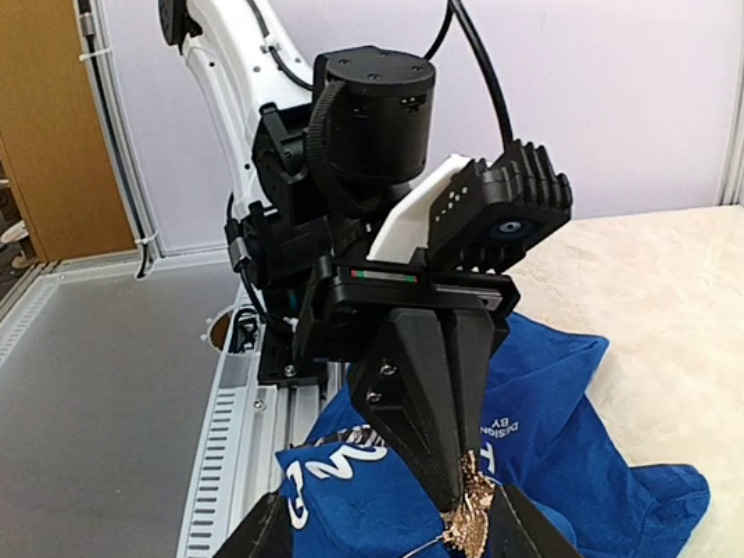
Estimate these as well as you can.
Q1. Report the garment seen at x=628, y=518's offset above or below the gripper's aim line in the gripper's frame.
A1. down by 19.1 centimeters

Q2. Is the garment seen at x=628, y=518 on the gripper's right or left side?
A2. right

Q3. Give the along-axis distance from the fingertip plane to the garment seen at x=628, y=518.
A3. ~11.0 centimeters

